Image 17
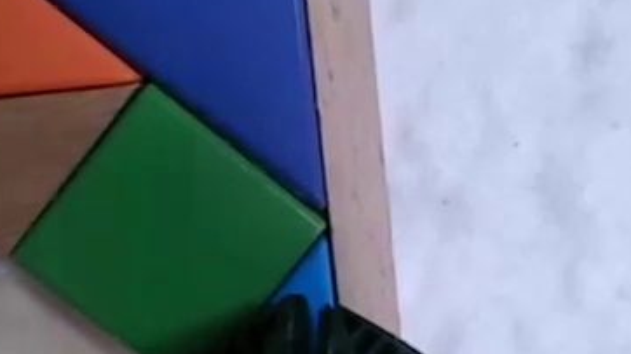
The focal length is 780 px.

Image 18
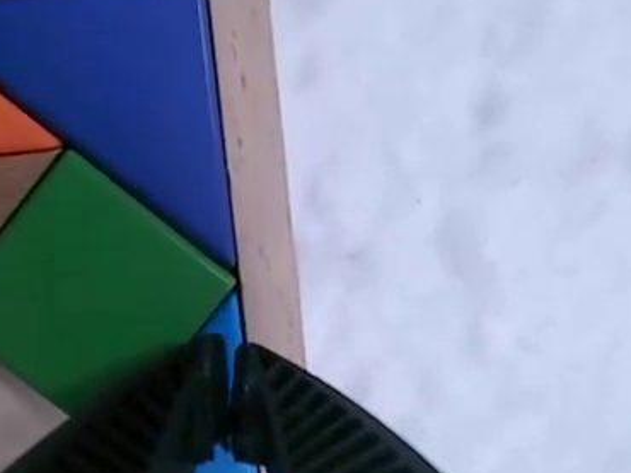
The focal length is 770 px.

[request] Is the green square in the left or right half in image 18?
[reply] Left.
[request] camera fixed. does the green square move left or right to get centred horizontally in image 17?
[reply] Right.
